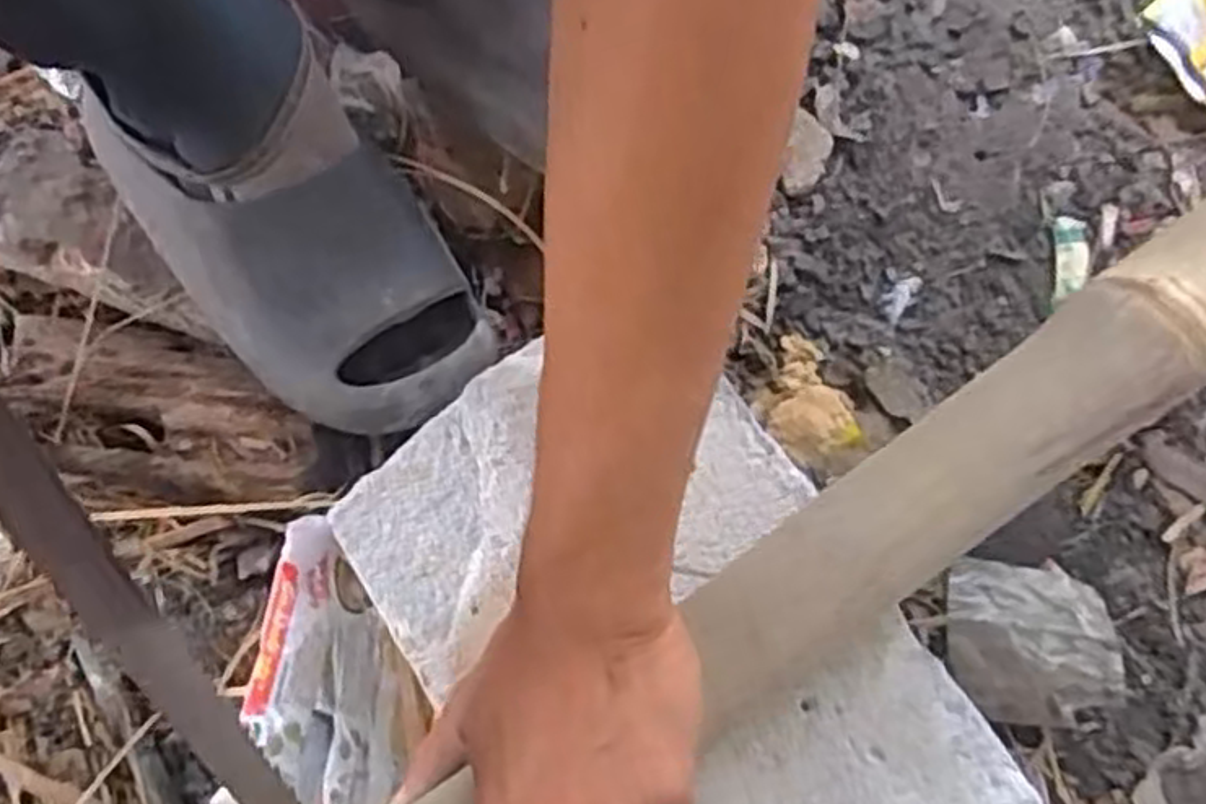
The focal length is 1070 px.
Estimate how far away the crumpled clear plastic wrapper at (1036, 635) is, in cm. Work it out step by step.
Opposite edges: (945, 645), (1123, 645)
True span ≈ 9.2 cm
Apparent span = 1123 − 945 = 178 px
Depth = focal length × true span / apparent span = 1070 × 9.2 / 178 = 55.3 cm
